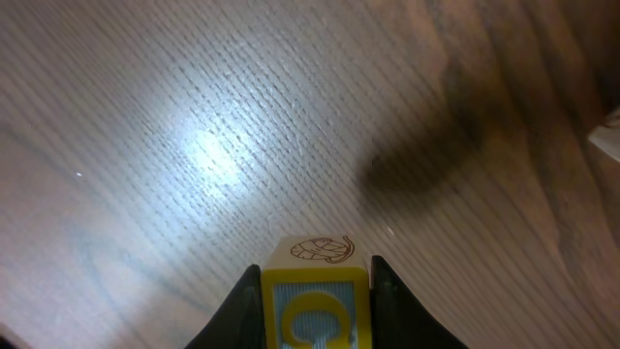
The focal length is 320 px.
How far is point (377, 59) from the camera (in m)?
0.127
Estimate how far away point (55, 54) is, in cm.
15.4
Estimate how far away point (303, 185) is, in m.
0.154
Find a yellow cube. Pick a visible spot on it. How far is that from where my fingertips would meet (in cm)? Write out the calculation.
Where the fingertips would meet: pixel (306, 288), depth ≈ 9.5 cm
Yellow cube: pixel (315, 282), depth ≈ 8.2 cm
Forward = object depth − fingertip depth = 8.2 − 9.5 = -1.3 cm
Right of the fingertips ≈ 0.2 cm
Down from the fingertips ≈ -0.6 cm
Total distance = √(forward² + right² + down²) = √((-1.3)² + 0.2² + (-0.6)²) = 1.4 cm
